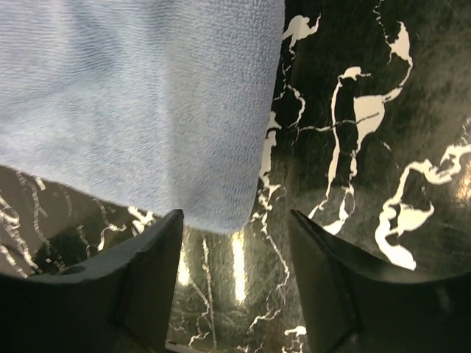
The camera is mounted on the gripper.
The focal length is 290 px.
jaw tip to the towel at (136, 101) distance ... 2.9 inches.
